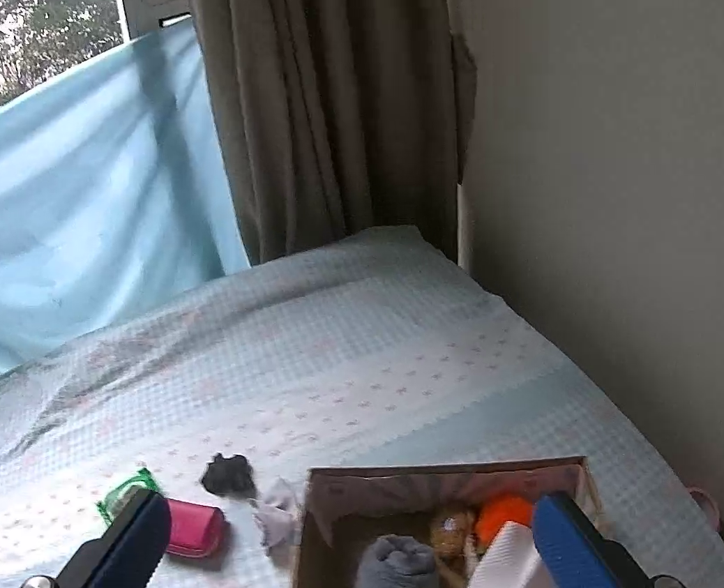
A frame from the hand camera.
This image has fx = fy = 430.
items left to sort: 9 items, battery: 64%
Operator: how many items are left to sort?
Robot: 9 items left
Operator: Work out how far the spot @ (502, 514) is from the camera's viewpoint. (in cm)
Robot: Approx. 39.8 cm
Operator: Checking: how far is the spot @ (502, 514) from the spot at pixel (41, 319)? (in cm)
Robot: Approx. 116.4 cm
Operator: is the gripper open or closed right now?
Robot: the gripper is open, with its two fingers spread wide apart.
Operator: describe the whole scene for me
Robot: a gripper is over a bed or similar surface covered in a pale patterned sheet, with an open box in front holding a grey cloth, something bright orange, a brownish item and something white. to the left of the box are a few small items, including a pink one, a dark one and a green one. behind it all are a light blue cloth, a long grey-brown curtain and a plain wall.
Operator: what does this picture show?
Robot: a gripper's view of a patterned sheet with an open box of soft-looking items and a few small things scattered beside it, near a curtained window.
